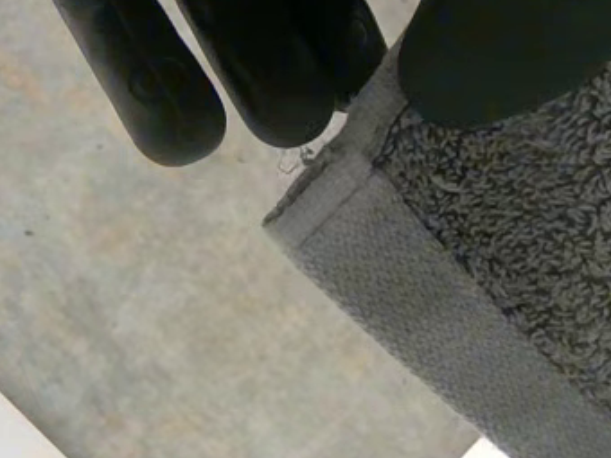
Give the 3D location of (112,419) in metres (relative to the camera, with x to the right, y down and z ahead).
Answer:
(-0.187, 0.184, 0.728)

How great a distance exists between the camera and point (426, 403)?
0.736m

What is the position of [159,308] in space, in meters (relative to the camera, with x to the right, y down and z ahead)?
(-0.142, 0.076, 0.721)

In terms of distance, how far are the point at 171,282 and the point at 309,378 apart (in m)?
0.168

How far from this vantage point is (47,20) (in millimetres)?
695

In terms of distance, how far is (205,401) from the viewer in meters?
0.729

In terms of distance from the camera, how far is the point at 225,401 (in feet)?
2.393

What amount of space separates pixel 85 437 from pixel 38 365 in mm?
84

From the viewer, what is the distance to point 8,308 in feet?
2.356

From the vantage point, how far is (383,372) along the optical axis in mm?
732

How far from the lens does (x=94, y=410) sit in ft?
2.385

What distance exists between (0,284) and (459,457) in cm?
48.7

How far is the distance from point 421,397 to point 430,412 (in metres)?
0.017

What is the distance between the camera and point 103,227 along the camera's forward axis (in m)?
0.713

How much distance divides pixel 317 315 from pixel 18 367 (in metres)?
0.292

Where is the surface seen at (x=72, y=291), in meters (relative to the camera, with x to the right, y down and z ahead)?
(-0.225, 0.060, 0.718)

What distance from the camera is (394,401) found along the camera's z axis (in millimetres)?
734
